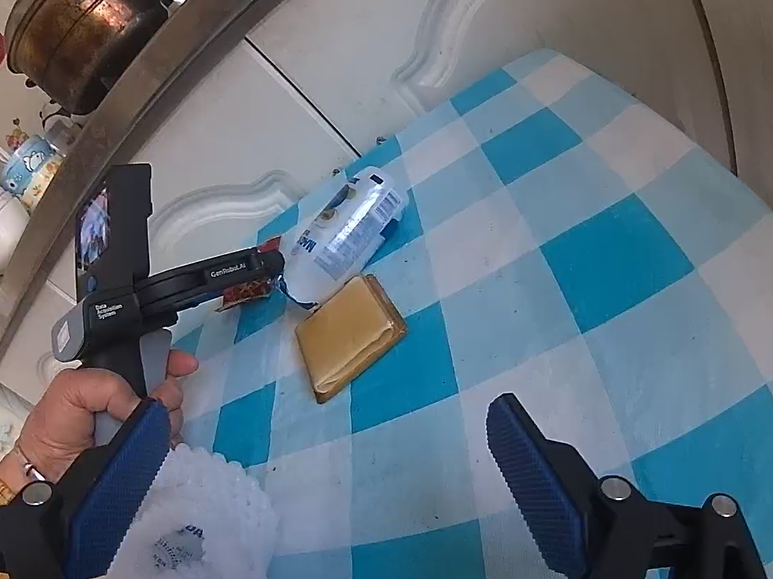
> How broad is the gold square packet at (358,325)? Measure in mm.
59
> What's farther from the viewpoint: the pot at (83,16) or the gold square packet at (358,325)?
pot
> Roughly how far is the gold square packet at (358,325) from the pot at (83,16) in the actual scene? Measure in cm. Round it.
54
